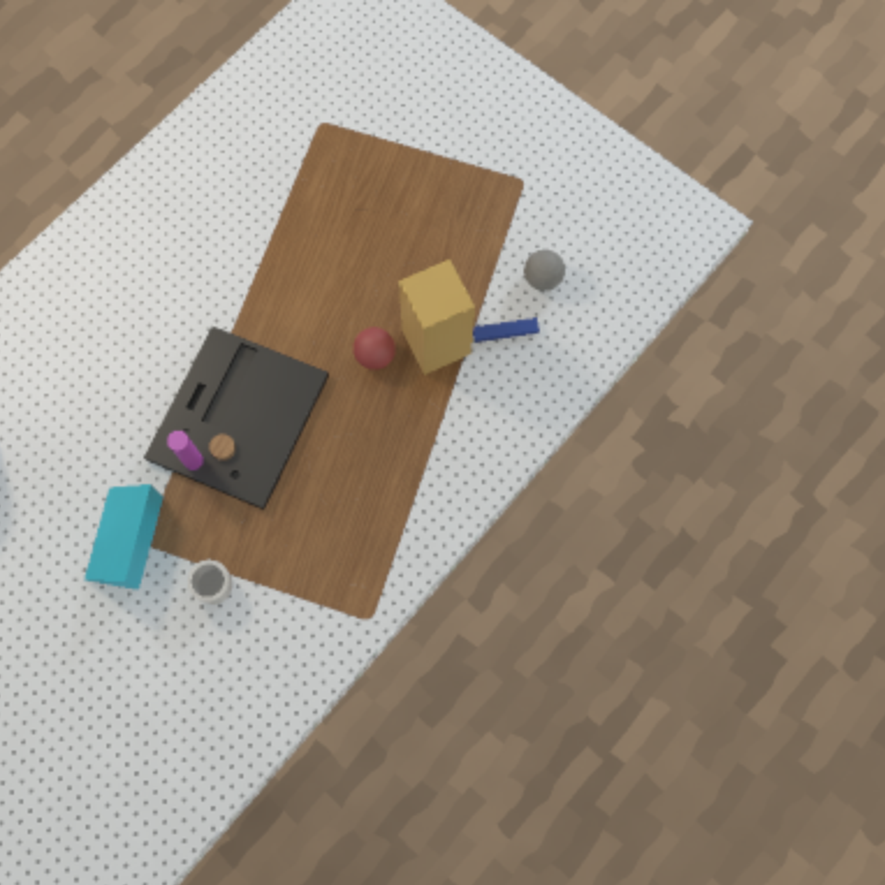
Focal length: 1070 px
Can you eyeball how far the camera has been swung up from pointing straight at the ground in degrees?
17°
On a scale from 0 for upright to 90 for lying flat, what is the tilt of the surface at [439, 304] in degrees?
89°
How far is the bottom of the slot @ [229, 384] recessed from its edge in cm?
0.7 cm
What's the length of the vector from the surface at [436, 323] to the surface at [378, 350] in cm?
9.0 cm
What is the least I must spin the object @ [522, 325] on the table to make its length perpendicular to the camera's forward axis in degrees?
9°
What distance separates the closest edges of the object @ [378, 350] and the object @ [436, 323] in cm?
1.5 cm
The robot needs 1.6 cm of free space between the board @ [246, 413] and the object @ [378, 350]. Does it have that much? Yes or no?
Yes
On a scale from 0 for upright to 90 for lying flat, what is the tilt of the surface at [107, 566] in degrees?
48°
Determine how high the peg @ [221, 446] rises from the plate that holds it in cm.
0.8 cm
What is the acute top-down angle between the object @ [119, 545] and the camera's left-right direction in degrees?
80°
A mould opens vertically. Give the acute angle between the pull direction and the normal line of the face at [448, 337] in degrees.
90°
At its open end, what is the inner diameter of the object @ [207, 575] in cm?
2.9 cm
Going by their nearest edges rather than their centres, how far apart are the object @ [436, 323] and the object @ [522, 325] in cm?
0.8 cm
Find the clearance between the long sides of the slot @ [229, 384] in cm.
1.8 cm
